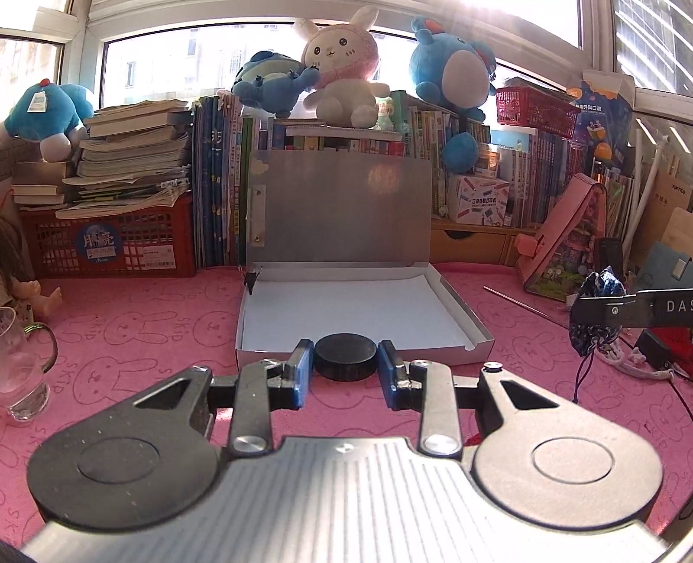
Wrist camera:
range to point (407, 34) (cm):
58.5
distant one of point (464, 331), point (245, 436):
point (464, 331)
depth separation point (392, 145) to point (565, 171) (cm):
10.2
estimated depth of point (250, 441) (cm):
6.1
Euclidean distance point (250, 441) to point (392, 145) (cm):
54.6
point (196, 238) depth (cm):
49.8
